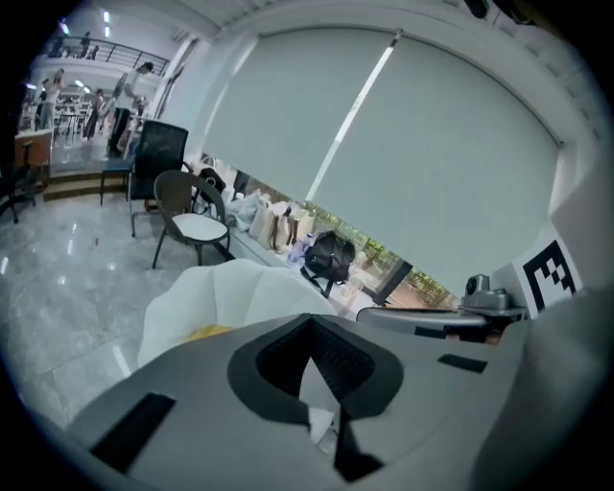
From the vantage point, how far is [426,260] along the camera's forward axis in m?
0.766

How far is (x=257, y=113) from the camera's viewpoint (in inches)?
39.68

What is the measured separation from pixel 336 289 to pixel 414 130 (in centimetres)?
114.6

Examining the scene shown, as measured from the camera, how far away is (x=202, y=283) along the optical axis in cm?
56.7

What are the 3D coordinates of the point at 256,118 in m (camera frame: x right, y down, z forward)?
(-0.478, -1.131, 1.021)

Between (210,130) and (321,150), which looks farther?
(210,130)

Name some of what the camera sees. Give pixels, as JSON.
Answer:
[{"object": "window blind", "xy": [432, 144]}]

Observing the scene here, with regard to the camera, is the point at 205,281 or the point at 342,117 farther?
the point at 342,117

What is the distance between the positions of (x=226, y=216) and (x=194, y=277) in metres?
0.587

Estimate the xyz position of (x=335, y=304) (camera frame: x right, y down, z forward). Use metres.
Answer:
(0.159, 0.380, 0.854)

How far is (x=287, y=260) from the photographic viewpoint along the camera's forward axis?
0.941 meters

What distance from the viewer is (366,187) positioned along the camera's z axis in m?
0.838

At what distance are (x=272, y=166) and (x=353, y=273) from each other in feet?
3.560

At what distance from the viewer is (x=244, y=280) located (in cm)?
64.9

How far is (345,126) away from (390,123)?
0.960ft

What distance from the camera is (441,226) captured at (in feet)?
2.283

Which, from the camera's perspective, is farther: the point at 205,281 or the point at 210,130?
the point at 210,130

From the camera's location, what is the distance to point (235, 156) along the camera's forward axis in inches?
46.62
